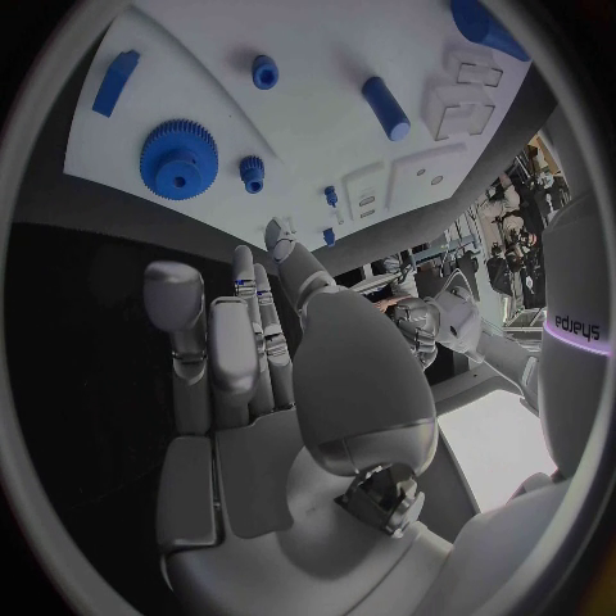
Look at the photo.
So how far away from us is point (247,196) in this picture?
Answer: 16 cm.
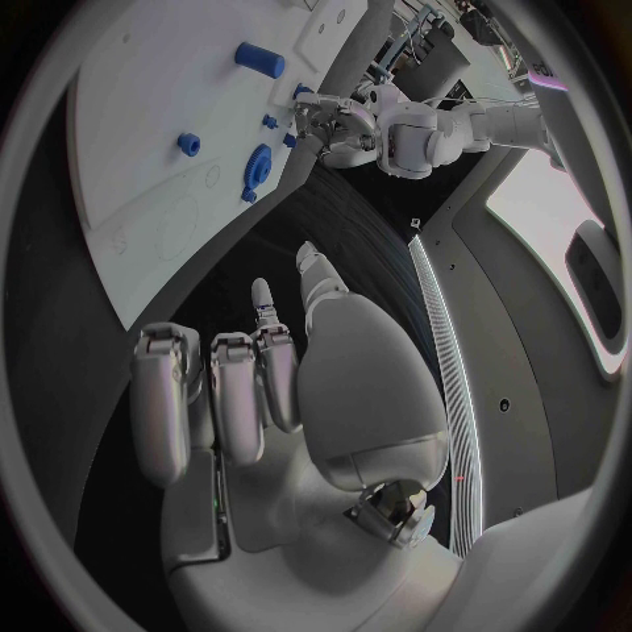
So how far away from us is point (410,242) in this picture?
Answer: 270 cm.
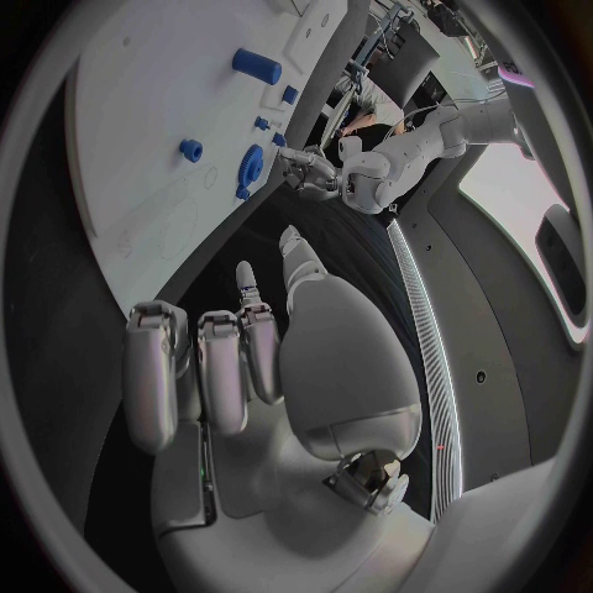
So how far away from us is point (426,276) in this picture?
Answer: 157 cm.
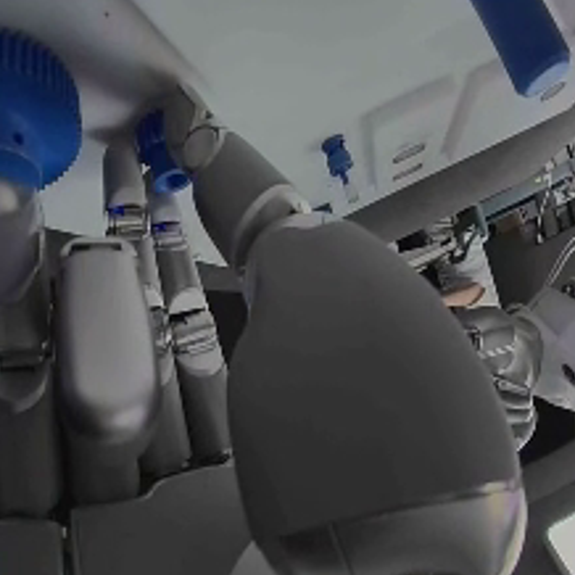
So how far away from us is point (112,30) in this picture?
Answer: 8 cm.
